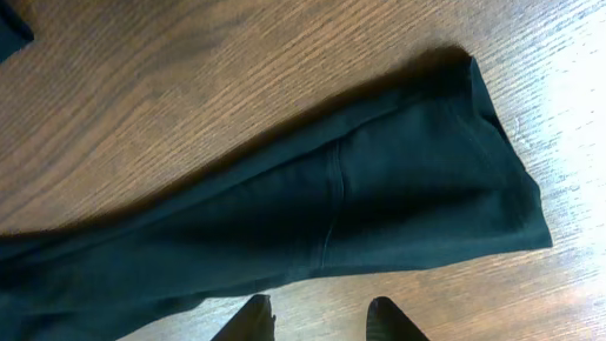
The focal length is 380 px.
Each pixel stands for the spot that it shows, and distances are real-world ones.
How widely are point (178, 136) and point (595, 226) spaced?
222 millimetres

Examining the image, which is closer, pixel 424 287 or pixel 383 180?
pixel 383 180

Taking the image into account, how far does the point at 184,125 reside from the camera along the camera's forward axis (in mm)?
201

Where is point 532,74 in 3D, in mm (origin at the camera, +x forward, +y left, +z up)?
(155, -96, 40)

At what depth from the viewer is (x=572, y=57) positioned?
0.149m

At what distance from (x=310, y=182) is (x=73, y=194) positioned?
0.503 feet

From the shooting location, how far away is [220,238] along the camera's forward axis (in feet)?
0.768

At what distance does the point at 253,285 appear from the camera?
254 mm

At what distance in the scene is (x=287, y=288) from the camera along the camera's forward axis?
256 mm

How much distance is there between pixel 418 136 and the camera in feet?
0.580

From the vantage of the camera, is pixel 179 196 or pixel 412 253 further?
pixel 179 196

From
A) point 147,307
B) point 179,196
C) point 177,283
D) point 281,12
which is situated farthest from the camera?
point 147,307

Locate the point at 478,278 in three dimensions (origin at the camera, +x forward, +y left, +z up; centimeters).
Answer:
(22.1, -10.4, -6.4)

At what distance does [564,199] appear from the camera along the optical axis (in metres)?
0.183

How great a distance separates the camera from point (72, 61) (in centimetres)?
19.3

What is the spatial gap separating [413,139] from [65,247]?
0.246 metres

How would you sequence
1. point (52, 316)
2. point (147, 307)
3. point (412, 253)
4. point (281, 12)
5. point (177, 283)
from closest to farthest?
point (281, 12) < point (412, 253) < point (177, 283) < point (147, 307) < point (52, 316)

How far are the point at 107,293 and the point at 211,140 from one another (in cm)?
15.7

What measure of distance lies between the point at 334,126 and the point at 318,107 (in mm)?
12

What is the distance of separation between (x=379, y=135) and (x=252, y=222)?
0.305ft

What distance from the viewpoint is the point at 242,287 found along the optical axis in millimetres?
257

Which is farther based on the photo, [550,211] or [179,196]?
[179,196]

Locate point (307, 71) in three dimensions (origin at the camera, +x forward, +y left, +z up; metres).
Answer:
(0.173, -0.002, 0.045)
